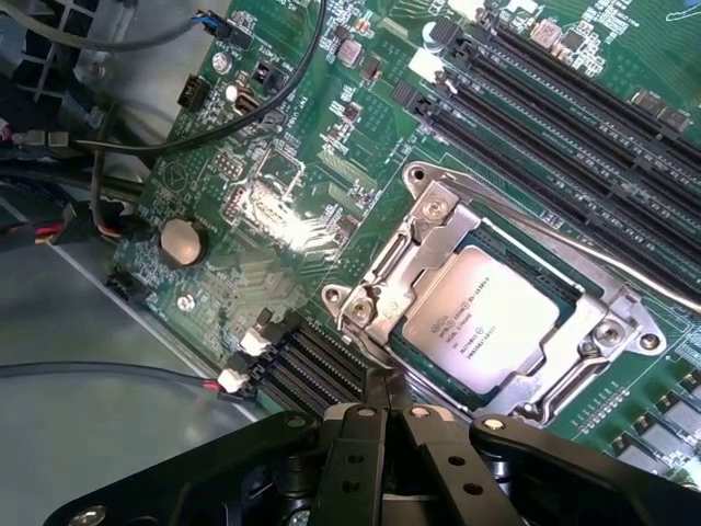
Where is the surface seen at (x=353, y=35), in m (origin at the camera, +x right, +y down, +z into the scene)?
(0.001, -0.082, 0.151)

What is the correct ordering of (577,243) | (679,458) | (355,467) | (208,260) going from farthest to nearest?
1. (208,260)
2. (679,458)
3. (577,243)
4. (355,467)

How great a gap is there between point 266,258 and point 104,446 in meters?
0.086

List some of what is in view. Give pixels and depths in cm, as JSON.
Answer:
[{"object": "round silver coin battery", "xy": [183, 240], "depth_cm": 18.2}, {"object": "thin metal lever", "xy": [600, 256], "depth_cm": 13.6}, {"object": "green motherboard", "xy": [284, 141], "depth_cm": 16.6}]

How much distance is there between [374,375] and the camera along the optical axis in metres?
0.147

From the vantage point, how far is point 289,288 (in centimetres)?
17.6

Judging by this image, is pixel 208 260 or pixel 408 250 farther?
pixel 208 260

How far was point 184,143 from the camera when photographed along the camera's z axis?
145mm

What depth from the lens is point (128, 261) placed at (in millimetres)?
199

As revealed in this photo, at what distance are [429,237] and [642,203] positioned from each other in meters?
0.066

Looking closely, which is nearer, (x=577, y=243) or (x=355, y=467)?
(x=355, y=467)

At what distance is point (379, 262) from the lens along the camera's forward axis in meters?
0.158

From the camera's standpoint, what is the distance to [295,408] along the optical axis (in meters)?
0.182

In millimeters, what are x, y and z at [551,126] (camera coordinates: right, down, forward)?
(64, -45, 136)

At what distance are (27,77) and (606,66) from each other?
0.223 metres

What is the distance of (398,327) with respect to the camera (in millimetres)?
161

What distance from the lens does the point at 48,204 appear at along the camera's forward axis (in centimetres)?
21.2

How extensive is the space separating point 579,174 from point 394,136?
0.203 feet
